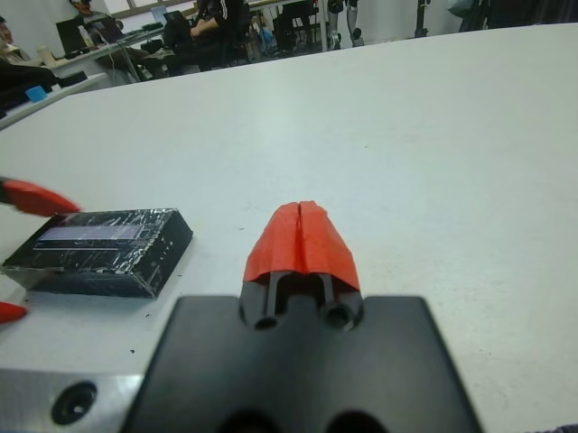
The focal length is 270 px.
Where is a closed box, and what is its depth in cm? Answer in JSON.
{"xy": [102, 251], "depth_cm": 15.8}
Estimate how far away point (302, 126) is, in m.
0.30
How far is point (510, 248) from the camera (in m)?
0.14
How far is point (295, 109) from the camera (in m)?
0.34
